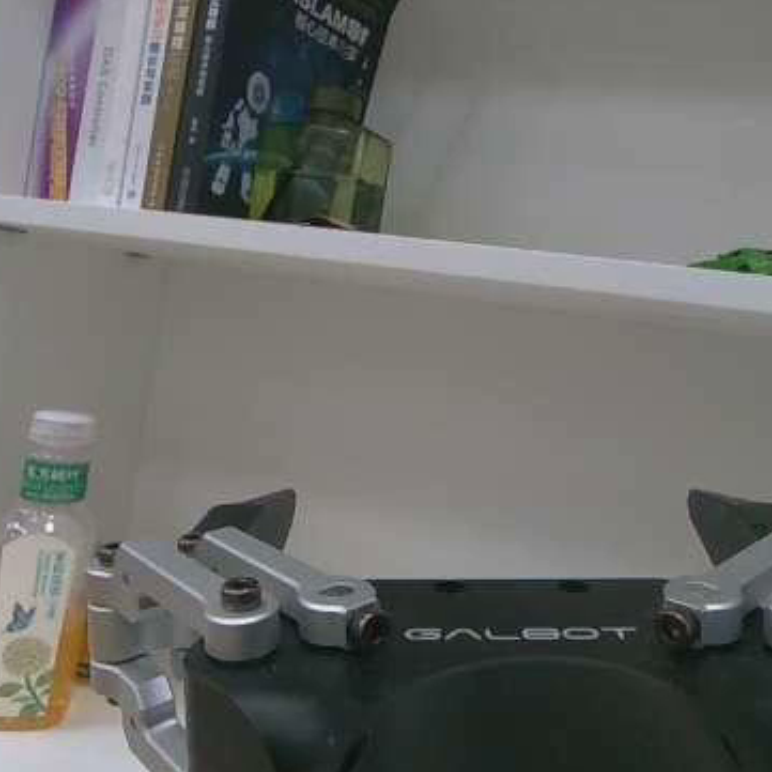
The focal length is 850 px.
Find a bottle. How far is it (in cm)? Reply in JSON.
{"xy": [35, 627], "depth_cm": 54.3}
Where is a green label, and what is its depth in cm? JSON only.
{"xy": [50, 482], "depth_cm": 55.7}
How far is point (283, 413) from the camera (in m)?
0.747
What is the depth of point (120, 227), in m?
0.527
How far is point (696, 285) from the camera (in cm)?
41.2
